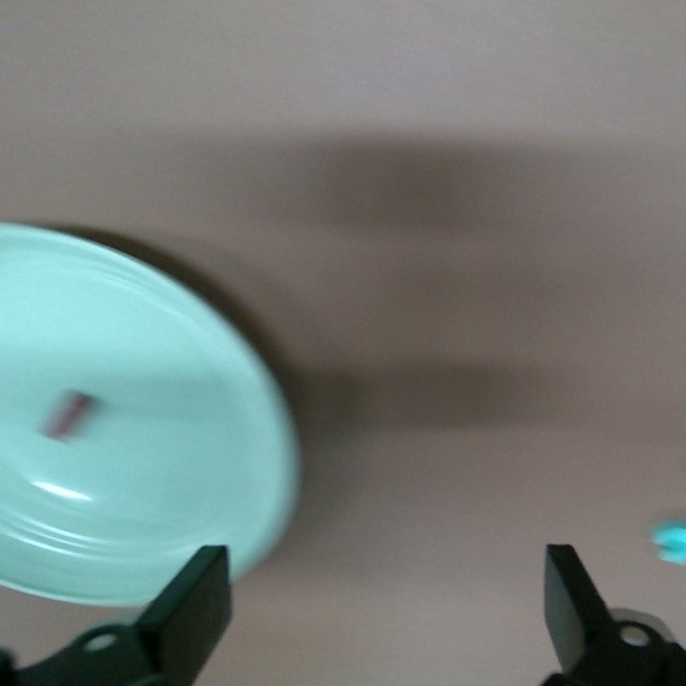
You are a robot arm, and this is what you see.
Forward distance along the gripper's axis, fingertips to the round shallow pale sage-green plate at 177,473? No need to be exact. 109 millimeters
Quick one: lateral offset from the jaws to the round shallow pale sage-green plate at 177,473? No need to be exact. Left by 112 millimeters
